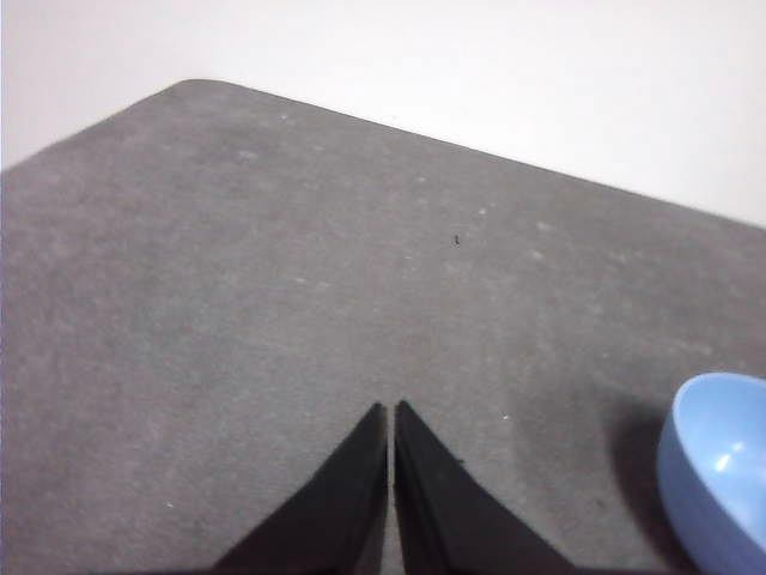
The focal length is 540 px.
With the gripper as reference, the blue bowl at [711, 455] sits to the right.
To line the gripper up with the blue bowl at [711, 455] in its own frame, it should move 17.5 cm to the right and 12.1 cm down.
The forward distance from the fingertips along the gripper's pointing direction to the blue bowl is 14.4 cm.
